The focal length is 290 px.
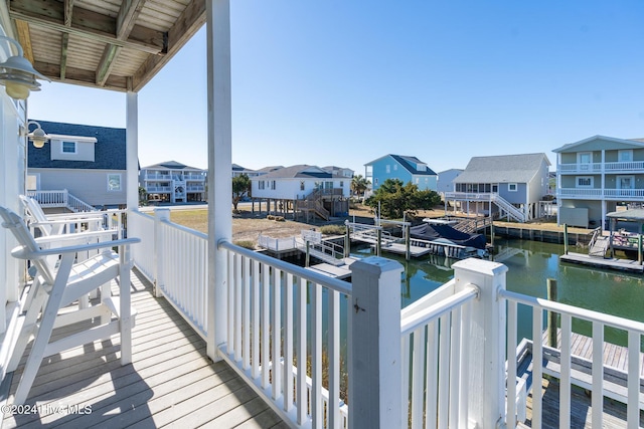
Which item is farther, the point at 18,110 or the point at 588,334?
the point at 588,334

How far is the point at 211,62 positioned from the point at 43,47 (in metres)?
2.70

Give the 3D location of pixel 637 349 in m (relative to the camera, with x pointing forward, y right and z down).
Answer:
(0.97, 1.04, 0.45)

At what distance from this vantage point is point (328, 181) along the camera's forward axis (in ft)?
78.2

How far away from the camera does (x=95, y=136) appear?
629 inches

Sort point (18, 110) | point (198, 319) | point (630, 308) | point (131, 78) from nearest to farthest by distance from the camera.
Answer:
point (198, 319), point (18, 110), point (131, 78), point (630, 308)

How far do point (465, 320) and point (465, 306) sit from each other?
62 mm

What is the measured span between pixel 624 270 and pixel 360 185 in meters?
24.7

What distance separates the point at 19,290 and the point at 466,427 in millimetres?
4156

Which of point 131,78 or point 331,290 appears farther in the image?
point 131,78

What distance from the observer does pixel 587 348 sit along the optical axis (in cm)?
444

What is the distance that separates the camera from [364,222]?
20.4m

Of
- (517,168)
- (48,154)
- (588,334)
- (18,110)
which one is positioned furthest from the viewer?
(517,168)

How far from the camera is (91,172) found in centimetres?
1527

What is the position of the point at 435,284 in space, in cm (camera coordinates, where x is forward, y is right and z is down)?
(1097, 422, 262)

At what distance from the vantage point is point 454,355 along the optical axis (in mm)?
1251

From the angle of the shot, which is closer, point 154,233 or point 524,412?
point 524,412

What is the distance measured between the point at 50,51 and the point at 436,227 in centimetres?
1488

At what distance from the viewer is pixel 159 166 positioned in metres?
29.2

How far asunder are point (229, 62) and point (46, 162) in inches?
712

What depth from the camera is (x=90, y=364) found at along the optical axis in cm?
202

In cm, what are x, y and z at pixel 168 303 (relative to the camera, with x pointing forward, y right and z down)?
(304, -159, 93)

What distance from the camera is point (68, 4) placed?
228 cm
